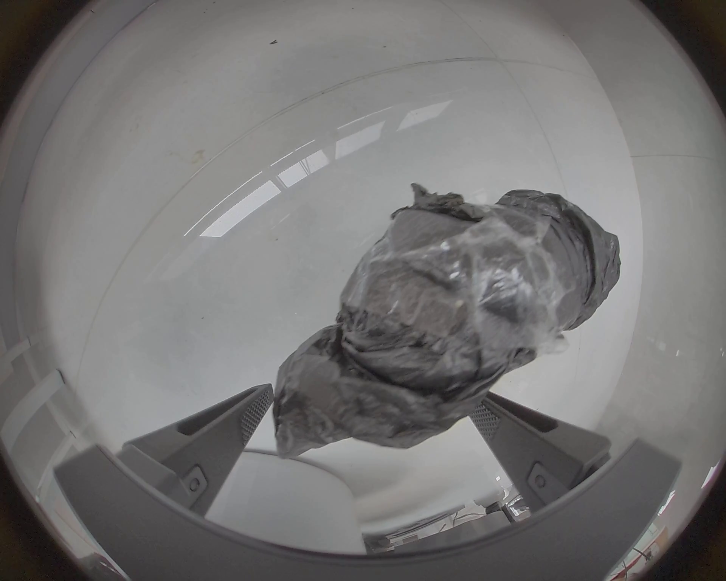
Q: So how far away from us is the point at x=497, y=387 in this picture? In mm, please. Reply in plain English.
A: From where the picture was taken, the point at x=497, y=387 is about 142 mm away.
